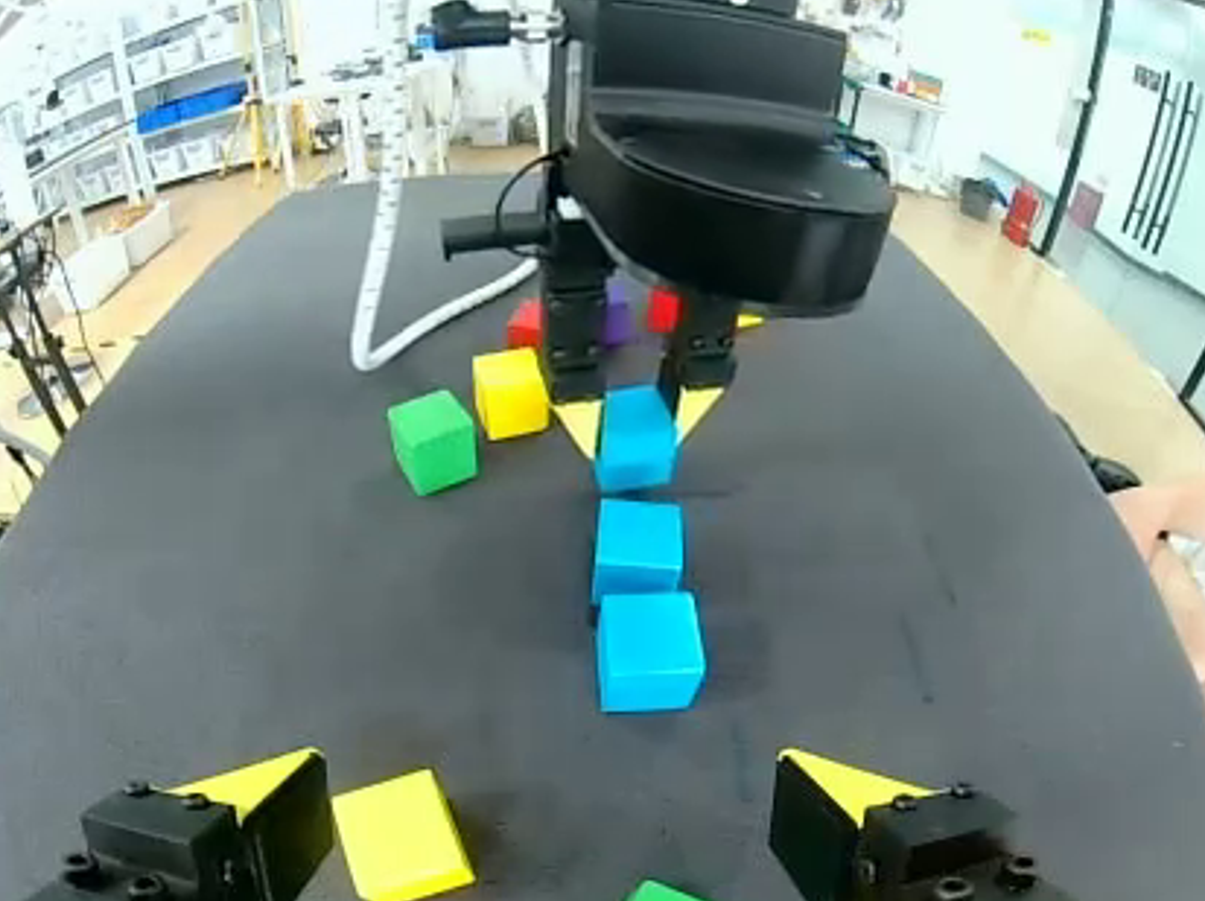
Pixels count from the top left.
If a robot misplaced the yellow cube at pixel (x=395, y=826) onto the blue cube at pixel (x=649, y=645)'s location, which direction in the image fixes it, left or right? Answer in JSON.
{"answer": "left"}
Viewed upside down, would the blue cube at pixel (x=649, y=645) look higher in the photo than the yellow cube at pixel (x=395, y=826)? Answer in JSON.
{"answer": "no"}
Working up from the photo's lower edge, would the yellow cube at pixel (x=395, y=826) be met sooner than the blue cube at pixel (x=649, y=645)? Answer in JSON.
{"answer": "yes"}
